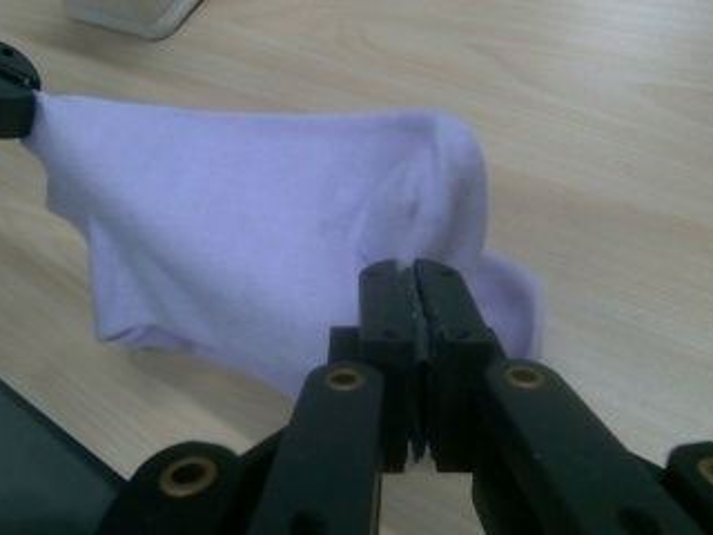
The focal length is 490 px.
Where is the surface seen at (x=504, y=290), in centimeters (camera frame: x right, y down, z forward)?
(5.9, 0.9, 19.1)

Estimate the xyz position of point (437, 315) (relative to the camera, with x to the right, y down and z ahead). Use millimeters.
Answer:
(14, 8, 82)

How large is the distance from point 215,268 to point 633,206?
171 millimetres

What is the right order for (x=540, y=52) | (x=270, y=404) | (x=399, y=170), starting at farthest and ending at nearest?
(x=540, y=52) → (x=270, y=404) → (x=399, y=170)

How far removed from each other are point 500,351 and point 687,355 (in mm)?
131

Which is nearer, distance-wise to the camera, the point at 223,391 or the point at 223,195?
the point at 223,195

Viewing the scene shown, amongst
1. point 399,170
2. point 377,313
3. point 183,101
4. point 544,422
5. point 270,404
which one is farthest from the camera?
point 183,101

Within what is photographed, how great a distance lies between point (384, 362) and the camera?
7.6 centimetres

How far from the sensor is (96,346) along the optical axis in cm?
22.0

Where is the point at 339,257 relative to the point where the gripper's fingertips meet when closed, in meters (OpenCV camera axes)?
(-0.014, -0.009, 0.002)

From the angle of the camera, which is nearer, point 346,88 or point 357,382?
point 357,382

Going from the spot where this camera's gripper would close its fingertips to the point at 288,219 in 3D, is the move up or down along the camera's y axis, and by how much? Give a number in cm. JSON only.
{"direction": "up", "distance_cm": 1.8}

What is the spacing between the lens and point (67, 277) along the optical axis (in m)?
0.243

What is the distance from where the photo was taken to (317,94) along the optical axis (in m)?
0.264

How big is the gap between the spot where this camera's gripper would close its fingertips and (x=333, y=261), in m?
0.017

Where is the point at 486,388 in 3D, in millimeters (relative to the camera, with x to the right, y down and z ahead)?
(19, 18, 70)

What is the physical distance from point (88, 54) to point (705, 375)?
38.9 centimetres

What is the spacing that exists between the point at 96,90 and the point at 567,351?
0.311 m

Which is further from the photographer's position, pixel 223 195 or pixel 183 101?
pixel 183 101

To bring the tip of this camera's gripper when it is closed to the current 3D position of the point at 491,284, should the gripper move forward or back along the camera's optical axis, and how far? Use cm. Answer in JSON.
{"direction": "forward", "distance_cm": 8.1}

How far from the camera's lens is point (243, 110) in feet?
0.889

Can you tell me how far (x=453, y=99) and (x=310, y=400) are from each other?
0.696 feet

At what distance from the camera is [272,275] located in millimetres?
112

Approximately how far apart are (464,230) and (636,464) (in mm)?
76

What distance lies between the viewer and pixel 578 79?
23.3 cm

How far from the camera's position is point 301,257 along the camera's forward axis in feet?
0.376

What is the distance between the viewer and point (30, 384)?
0.219 meters
